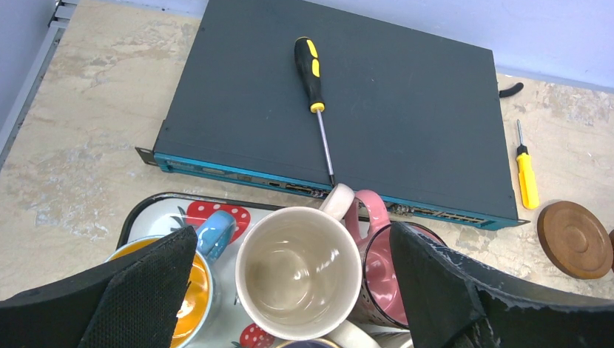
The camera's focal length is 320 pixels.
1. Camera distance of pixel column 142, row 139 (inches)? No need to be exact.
Approx. 15 in.
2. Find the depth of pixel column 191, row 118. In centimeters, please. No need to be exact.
Approx. 36 cm.
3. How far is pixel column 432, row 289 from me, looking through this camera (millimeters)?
Approx. 99 mm.
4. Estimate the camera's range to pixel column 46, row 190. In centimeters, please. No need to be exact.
Approx. 35 cm.
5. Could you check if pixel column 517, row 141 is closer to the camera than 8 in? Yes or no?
No.
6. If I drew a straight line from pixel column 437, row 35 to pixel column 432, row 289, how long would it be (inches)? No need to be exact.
Approx. 21 in.
